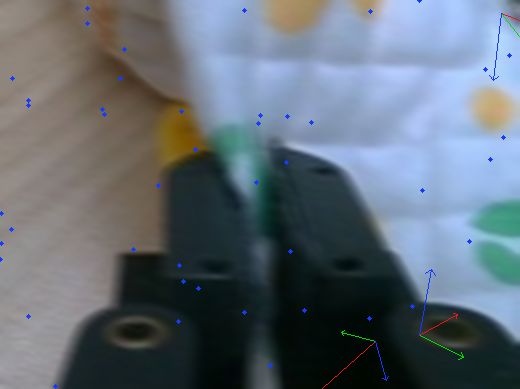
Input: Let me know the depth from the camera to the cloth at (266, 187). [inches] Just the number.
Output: 3.7
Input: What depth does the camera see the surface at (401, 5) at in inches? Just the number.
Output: 3.9
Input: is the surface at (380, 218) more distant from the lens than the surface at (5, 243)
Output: Nope.
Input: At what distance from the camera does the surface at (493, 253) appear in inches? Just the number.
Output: 3.8
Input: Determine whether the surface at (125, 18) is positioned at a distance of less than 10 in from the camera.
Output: Yep.
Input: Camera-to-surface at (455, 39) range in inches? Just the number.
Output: 4.0
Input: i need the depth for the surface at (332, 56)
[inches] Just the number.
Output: 3.7
